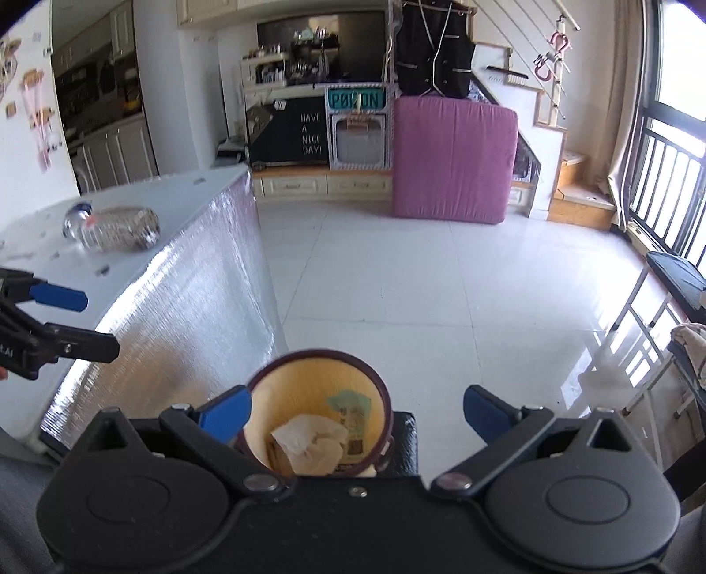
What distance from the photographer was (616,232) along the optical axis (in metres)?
2.01

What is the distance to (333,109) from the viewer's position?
1.77 metres

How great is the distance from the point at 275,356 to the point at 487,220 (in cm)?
165.3

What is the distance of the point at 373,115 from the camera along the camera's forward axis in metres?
1.77

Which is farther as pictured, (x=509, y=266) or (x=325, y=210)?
(x=325, y=210)

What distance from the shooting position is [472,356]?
3.937ft

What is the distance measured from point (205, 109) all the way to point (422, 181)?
1727mm

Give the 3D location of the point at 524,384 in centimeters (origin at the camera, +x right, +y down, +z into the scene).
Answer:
(60.8, 29.0, 109.0)

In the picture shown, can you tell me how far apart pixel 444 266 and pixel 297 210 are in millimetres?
1081

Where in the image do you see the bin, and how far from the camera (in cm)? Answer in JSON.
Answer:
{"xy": [315, 411], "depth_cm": 63.2}

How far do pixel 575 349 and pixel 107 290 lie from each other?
1536 mm

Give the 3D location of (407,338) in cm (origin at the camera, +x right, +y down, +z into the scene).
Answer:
(18.5, 12.5, 127.9)

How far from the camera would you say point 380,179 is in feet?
6.79

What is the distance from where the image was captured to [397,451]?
69.8 centimetres

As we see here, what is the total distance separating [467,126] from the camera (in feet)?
5.20

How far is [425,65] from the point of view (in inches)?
57.97

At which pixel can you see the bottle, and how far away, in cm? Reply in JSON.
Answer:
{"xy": [112, 230], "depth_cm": 37.1}

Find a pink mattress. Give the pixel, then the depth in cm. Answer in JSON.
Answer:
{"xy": [454, 159], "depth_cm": 170.8}

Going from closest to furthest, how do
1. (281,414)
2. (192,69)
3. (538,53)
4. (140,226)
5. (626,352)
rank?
(140,226)
(281,414)
(626,352)
(538,53)
(192,69)

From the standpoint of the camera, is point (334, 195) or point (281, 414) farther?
point (334, 195)
